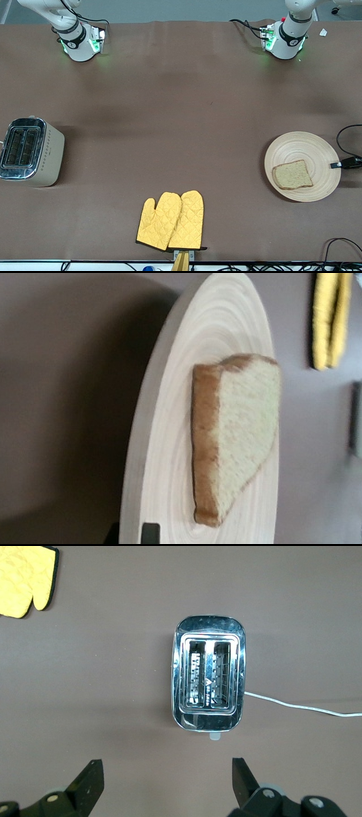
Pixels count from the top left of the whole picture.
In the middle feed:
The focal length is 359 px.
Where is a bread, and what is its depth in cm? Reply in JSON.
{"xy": [239, 429], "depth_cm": 24.9}
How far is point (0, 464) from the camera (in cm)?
16.2
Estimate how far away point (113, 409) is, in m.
0.220
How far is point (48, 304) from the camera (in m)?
0.177
